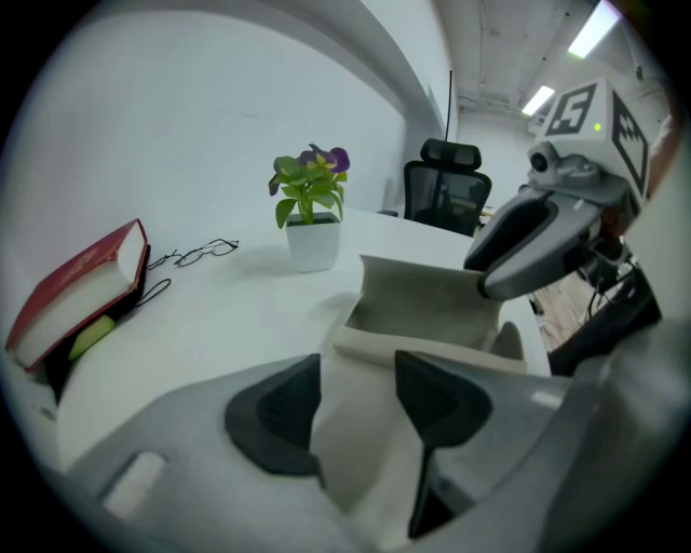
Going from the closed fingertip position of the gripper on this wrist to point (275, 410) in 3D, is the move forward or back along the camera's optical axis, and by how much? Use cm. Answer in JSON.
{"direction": "back", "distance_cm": 5.1}

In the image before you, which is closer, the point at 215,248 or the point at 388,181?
the point at 215,248

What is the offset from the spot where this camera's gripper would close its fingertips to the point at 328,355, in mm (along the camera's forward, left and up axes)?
(14, 25, -13)

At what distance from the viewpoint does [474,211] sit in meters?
0.76

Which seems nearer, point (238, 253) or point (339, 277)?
point (339, 277)

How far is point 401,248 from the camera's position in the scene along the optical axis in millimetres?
294

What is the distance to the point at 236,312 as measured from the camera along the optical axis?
0.505ft

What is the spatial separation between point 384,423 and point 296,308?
130 mm

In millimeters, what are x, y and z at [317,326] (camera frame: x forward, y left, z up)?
(148, 30, -49)

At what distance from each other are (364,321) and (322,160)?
0.18 m

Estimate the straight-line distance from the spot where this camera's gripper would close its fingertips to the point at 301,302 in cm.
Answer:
9.0

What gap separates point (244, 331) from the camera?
13.6 cm

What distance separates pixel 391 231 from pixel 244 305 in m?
0.33

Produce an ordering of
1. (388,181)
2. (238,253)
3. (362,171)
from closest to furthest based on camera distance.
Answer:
(238,253) → (362,171) → (388,181)

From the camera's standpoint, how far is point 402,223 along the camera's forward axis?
44.3 centimetres

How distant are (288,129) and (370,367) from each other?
0.56 m

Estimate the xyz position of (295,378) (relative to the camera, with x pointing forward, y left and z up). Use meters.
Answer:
(0.077, 0.029, -0.056)

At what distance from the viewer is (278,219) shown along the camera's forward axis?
0.17 metres

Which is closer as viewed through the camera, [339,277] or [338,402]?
[338,402]

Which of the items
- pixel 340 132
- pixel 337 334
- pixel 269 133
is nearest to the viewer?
pixel 337 334

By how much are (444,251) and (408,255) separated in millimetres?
92

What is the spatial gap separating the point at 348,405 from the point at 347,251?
0.23 meters

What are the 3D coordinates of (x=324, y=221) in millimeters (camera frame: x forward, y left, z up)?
(215, 34, 73)

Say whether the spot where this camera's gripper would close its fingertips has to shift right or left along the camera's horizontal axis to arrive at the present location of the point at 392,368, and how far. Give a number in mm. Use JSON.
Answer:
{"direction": "right", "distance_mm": 26}

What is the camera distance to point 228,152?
264mm

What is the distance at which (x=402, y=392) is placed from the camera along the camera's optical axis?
99mm

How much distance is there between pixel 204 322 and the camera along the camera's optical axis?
13.7 cm
